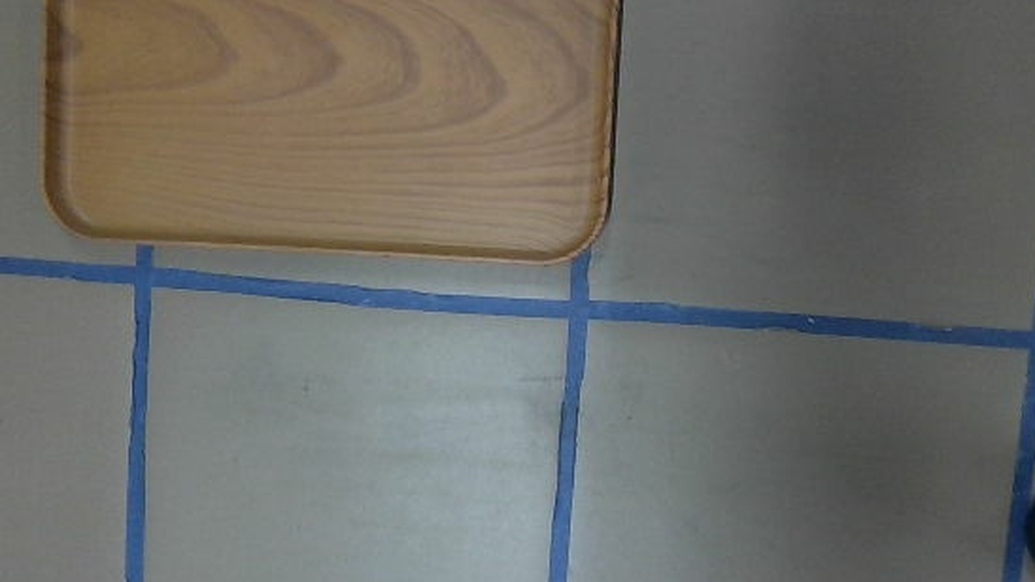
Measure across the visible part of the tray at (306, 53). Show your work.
Physical size ≈ 30.8 cm
Edges: (46, 60), (614, 60)
Size in pixels = 614 - 46 = 568 px
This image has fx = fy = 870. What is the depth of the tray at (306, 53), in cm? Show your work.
Depth = focal length × physical size / size in pixels = 870 × 30.8 / 568 = 47.2 cm
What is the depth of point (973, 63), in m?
0.445
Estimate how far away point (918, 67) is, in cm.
44.7
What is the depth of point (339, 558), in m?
0.488
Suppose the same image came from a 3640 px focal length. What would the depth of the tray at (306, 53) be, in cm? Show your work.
Depth = focal length × physical size / size in pixels = 3640 × 30.8 / 568 = 197.4 cm
